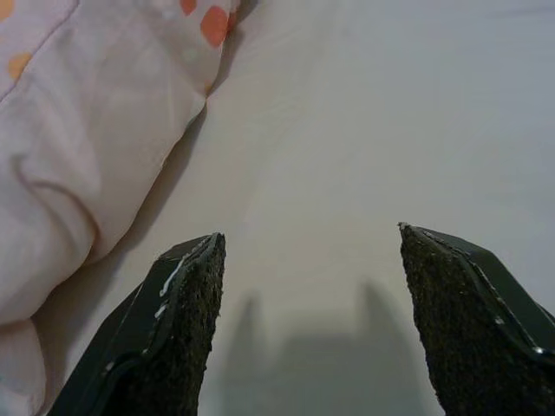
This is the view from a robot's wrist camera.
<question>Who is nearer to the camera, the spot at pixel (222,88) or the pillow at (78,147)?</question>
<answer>The pillow at (78,147).</answer>
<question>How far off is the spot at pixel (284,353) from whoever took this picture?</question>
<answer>~164 mm.</answer>
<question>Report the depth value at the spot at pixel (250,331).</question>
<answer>~175 mm.</answer>
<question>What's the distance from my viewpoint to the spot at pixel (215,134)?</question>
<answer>~269 mm.</answer>
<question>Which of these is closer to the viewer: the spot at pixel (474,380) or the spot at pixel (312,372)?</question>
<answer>The spot at pixel (474,380).</answer>
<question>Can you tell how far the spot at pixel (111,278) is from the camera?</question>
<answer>~220 mm.</answer>
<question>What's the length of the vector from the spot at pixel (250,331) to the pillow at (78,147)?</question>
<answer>~126 mm.</answer>
